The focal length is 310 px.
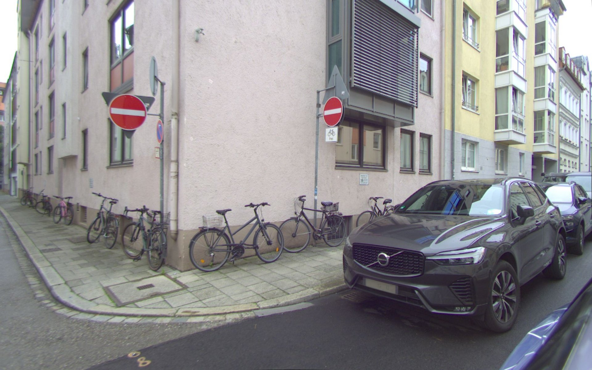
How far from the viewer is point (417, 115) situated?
10199 millimetres

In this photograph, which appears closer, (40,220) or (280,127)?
(280,127)

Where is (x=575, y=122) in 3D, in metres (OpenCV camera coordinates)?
(25.94, -5.18, 28.04)

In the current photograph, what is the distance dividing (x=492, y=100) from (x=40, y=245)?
58.6 ft

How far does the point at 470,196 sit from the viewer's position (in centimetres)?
609

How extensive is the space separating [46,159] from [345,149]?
17007 mm

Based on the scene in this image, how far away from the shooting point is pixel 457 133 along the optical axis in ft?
39.5

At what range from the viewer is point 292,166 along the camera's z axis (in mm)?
6775

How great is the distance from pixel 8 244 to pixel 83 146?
4055 mm

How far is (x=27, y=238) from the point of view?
27.8ft

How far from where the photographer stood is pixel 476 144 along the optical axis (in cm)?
1368

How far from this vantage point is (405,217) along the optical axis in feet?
13.2

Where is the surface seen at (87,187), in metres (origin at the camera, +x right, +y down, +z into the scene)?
(-6.77, 0.21, 10.14)

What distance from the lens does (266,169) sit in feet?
20.8

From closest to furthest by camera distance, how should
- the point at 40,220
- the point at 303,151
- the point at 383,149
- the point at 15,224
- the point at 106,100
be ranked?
the point at 106,100, the point at 303,151, the point at 383,149, the point at 15,224, the point at 40,220

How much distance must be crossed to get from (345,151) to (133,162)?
5308mm

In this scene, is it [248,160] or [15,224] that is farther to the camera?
[15,224]

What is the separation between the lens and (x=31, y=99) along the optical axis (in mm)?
21436

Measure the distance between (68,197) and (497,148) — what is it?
18.7 meters

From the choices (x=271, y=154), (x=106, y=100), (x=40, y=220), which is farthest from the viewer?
(x=40, y=220)

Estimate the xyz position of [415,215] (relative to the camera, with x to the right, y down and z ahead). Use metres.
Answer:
(1.58, 0.41, 3.91)

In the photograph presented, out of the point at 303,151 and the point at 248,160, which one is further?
the point at 303,151

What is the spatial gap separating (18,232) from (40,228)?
77 centimetres
